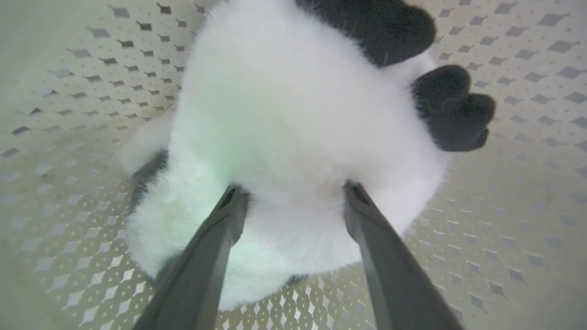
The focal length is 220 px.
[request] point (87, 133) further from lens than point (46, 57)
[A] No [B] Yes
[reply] B
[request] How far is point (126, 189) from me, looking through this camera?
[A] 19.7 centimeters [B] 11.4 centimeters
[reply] A
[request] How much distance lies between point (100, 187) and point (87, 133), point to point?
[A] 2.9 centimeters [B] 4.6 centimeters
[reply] B
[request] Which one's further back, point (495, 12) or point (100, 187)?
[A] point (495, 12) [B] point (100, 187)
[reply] B
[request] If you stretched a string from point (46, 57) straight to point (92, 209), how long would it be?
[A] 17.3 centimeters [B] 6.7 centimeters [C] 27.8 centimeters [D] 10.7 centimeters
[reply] D
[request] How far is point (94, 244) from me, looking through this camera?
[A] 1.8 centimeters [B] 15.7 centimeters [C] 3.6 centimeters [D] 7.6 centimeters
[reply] B
